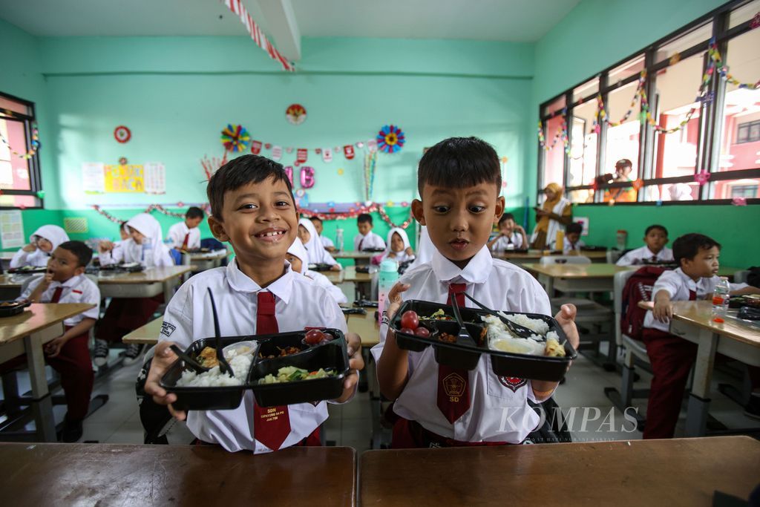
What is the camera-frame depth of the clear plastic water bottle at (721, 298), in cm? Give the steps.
Edge pixels: (725, 277), (716, 317)
Actual span across the line of sight ≈ 22.3 cm
Span in the image = sqrt((725 - 716)^2 + (317 - 277)^2) = 41 px
Focal length ≈ 360 px
Depth = focal length * actual span / span in the image = 360 * 22.3 / 41 = 195.8 cm
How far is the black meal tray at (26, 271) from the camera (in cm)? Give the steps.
Edge pixels: (8, 269), (45, 270)
Actual span across the line of sight ≈ 35.4 cm
Span in the image = sqrt((45 - 8)^2 + (270 - 269)^2) = 37 px
Depth = focal length * actual span / span in the image = 360 * 35.4 / 37 = 344.4 cm
